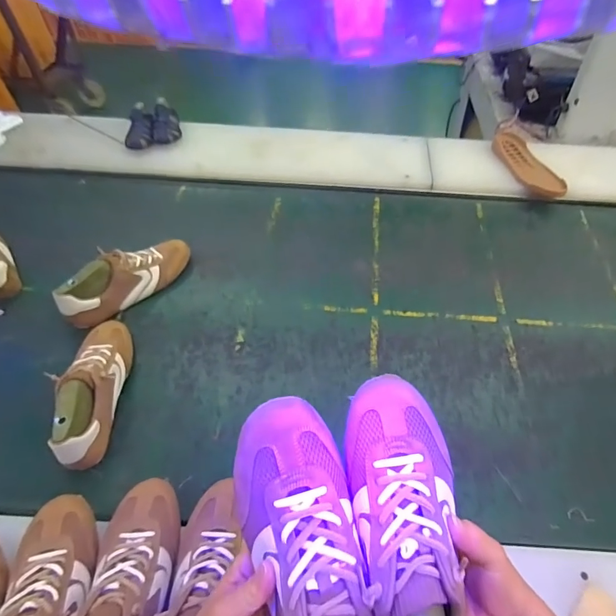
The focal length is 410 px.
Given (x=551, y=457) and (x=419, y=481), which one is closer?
(x=419, y=481)

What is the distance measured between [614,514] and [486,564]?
41.8 cm

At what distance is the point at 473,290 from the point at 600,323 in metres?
0.27

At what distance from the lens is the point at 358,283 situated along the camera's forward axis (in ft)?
2.99

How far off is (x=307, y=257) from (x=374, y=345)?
11.50 inches

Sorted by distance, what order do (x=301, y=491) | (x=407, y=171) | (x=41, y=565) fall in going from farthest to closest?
(x=407, y=171)
(x=41, y=565)
(x=301, y=491)

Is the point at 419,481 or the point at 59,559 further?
the point at 59,559

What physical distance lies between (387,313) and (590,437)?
42.6 centimetres

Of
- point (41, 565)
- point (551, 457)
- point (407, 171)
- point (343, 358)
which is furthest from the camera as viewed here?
point (407, 171)

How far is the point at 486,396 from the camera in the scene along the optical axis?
0.71m

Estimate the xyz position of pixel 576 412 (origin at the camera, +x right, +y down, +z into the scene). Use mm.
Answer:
(475, 185, 671)

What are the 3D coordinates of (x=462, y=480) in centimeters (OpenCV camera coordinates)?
(25.3, 28.1, 63.5)

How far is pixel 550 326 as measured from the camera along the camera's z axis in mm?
807

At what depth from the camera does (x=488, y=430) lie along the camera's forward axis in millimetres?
665

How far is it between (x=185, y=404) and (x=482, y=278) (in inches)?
26.32

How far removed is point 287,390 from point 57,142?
982 mm

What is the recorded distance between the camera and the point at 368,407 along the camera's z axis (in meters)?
0.35

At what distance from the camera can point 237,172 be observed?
120.0cm

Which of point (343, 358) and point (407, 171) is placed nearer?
point (343, 358)

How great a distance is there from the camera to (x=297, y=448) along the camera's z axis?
1.068 feet

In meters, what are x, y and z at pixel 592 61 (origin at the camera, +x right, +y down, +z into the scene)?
(0.790, -0.681, 1.083)

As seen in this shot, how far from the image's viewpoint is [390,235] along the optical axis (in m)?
1.00

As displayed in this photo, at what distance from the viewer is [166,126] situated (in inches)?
48.84
